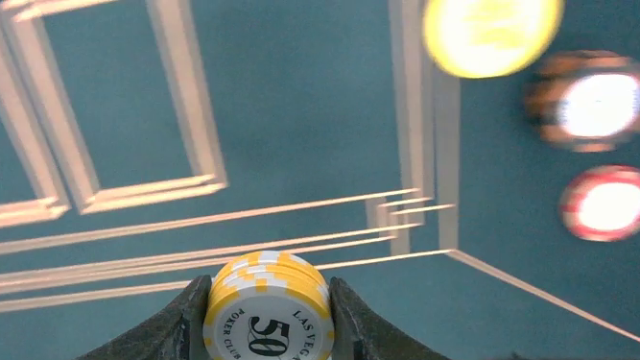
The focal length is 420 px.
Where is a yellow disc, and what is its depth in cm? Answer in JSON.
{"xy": [491, 29], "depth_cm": 18.7}
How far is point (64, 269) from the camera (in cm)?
25.3
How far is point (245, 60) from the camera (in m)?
0.20
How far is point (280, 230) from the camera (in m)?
0.24
